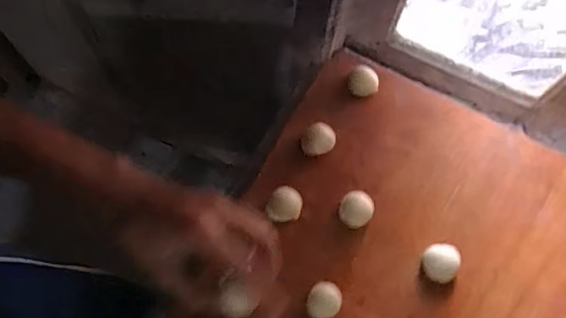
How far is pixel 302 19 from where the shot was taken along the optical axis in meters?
0.658

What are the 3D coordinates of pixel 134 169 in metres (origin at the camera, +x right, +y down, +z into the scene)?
(-0.119, 0.008, 0.398)

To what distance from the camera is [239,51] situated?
112.6 cm

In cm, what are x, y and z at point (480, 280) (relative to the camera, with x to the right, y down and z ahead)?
(19.2, 11.8, 49.4)

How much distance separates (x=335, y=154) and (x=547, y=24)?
1531 millimetres

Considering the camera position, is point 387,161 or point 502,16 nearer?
point 387,161

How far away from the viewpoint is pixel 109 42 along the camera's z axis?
1.118m

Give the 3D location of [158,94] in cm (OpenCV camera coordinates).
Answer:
(-30.1, -15.7, 119.6)

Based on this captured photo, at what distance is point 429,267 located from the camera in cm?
48.2

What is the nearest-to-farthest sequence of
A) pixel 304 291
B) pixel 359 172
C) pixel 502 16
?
pixel 304 291 < pixel 359 172 < pixel 502 16

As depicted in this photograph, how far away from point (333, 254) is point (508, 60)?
49.47 inches

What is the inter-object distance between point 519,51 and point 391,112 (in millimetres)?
1156

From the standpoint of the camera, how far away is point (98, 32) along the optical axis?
43.40 inches

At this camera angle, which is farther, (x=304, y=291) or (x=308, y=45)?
(x=308, y=45)

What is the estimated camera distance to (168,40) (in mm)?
1111

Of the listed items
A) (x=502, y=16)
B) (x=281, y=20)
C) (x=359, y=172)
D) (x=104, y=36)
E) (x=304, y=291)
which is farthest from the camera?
(x=502, y=16)

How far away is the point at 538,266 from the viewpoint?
19.63 inches

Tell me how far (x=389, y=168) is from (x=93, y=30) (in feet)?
2.734

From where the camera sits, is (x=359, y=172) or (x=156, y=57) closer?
(x=359, y=172)

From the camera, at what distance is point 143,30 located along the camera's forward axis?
1093 millimetres

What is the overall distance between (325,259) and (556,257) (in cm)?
22.9

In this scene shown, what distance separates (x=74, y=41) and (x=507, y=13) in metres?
1.309

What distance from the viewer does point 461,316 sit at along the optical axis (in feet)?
1.572
